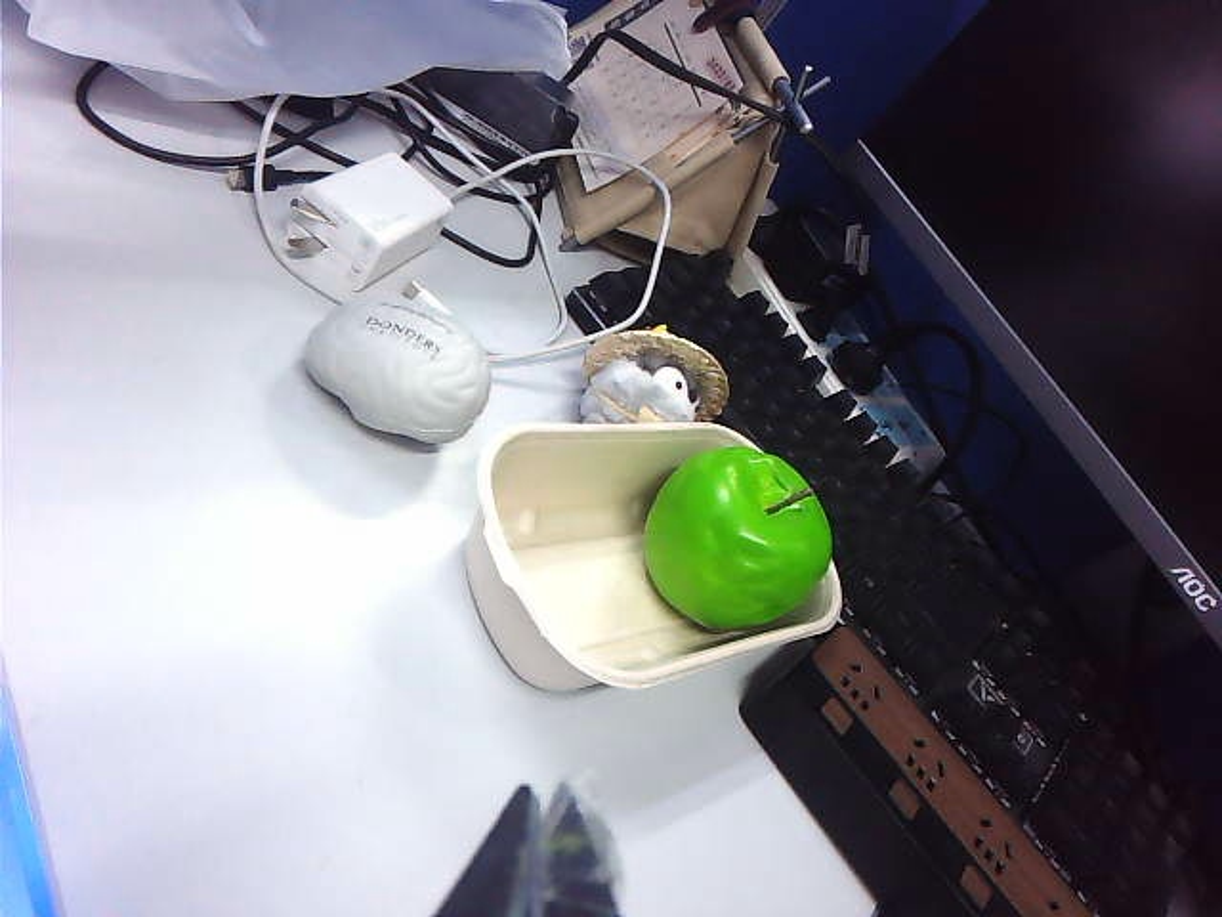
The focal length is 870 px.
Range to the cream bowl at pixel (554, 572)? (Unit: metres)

0.376 m.

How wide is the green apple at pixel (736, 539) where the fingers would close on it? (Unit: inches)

3.2 in.

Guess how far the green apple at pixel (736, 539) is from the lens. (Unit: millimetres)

362 mm.

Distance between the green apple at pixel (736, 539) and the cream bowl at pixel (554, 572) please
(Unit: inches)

3.1 in.

